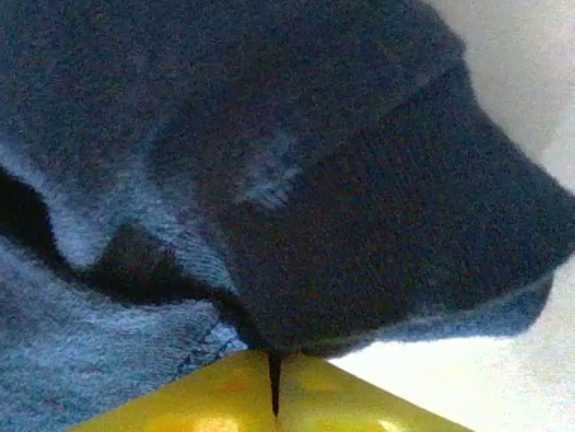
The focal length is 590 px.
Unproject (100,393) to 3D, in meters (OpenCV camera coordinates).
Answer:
(-0.037, 0.035, 0.117)

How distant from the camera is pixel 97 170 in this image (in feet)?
0.29

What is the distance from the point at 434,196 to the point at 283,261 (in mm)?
24

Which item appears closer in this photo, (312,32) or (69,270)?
(312,32)

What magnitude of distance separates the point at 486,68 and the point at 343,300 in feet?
0.13

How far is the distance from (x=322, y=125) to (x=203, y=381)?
1.50 inches

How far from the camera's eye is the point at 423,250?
0.09 meters

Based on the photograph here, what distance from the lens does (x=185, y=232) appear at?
3.68 inches

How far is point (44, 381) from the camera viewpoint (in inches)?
4.66

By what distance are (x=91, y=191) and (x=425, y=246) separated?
50 mm

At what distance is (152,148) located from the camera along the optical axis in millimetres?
87

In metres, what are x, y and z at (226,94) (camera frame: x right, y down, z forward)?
(-0.009, -0.017, 0.083)

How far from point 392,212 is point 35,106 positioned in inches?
2.17

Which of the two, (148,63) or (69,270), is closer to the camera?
(148,63)

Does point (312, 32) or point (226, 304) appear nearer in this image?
point (312, 32)

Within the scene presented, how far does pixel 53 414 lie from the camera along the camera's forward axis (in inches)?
4.82

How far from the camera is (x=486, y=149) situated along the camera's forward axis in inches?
3.28

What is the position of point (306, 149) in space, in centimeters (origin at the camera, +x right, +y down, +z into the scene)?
(0.3, -0.9, 8.1)

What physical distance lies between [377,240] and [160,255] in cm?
3.6

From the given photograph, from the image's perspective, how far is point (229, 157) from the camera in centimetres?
8.4

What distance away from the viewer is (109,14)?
82mm
